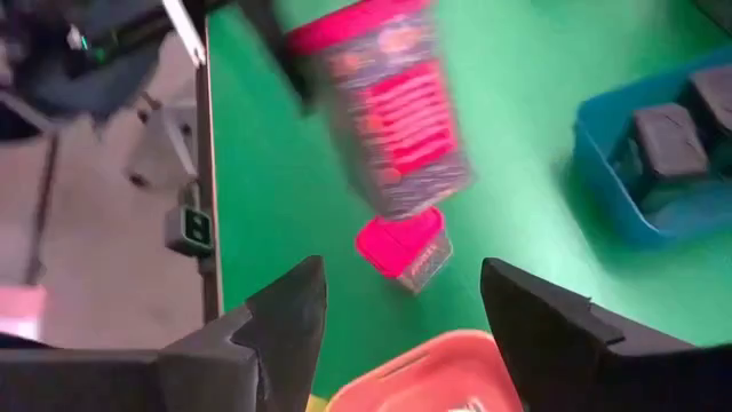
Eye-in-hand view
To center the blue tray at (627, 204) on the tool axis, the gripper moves 18.0 cm right and 3.8 cm down.
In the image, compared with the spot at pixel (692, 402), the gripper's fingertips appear higher.
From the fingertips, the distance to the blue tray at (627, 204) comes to 24.4 cm.
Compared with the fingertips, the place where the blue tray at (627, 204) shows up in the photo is higher.
